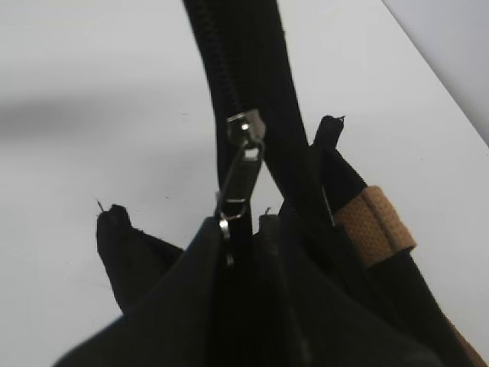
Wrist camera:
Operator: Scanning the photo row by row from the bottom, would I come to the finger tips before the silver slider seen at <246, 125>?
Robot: yes
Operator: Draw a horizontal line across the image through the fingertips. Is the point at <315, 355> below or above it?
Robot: below
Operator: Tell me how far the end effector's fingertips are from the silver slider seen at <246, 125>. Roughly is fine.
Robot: ~4 cm
